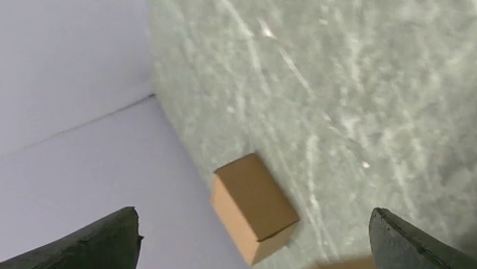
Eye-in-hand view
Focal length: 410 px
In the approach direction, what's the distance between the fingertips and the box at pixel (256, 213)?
7.9 in
